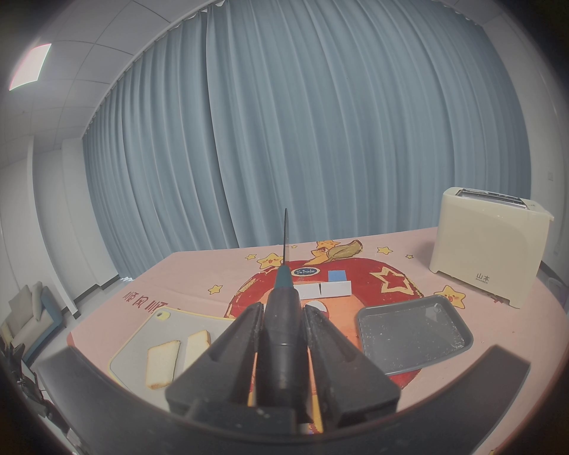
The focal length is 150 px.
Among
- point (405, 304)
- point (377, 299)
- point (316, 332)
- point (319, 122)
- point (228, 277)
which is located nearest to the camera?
point (316, 332)

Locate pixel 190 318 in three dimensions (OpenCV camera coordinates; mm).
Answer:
(-186, 182, 249)

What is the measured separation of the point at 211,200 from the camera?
1045mm

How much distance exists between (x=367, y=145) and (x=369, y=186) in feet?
0.829

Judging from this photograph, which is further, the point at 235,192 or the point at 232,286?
the point at 235,192

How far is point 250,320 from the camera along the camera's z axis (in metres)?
0.070

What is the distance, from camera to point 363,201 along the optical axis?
34.99 inches

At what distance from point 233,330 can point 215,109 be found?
120.0 centimetres

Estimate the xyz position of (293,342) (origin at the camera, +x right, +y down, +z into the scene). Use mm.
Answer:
(5, 55, 63)

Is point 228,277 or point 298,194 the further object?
point 298,194

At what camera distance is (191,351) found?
17.3 cm

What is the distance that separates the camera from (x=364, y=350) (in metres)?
0.142

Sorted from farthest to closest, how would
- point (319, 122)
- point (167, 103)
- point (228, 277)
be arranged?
point (167, 103) → point (319, 122) → point (228, 277)

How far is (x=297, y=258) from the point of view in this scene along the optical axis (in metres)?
0.421

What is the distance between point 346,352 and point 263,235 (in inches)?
40.39

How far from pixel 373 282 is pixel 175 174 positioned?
1420 millimetres

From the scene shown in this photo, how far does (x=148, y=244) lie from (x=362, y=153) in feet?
7.247

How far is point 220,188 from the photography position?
3.327 feet

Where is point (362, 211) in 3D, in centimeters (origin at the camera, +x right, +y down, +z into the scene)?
(50.1, -9.9, 91.0)

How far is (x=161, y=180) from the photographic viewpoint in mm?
1086

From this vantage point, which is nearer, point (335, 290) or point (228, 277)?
point (335, 290)

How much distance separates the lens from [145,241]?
1.403 meters

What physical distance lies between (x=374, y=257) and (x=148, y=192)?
1.789 meters
